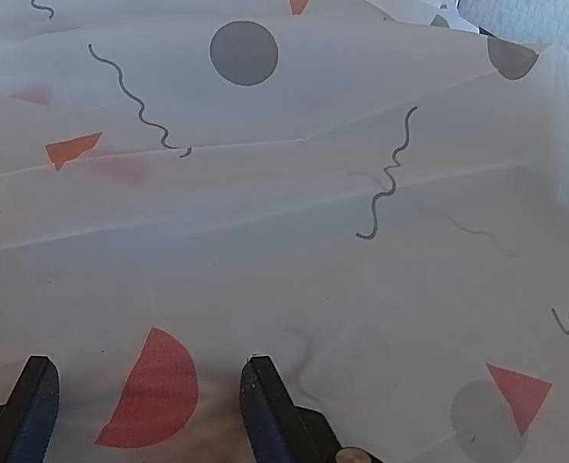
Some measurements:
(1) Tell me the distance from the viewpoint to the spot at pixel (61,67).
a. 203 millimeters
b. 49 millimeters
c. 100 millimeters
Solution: a. 203 millimeters
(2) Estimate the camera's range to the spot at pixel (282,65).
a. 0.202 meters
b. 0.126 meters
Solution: a. 0.202 meters
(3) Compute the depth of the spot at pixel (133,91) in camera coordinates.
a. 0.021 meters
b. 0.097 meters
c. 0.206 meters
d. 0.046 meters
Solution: c. 0.206 meters
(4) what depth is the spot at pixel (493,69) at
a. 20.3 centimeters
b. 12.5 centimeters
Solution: a. 20.3 centimeters
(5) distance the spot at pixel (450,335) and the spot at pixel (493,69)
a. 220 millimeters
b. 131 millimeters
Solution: b. 131 millimeters
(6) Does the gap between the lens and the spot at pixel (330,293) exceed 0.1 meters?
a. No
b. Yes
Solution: b. Yes
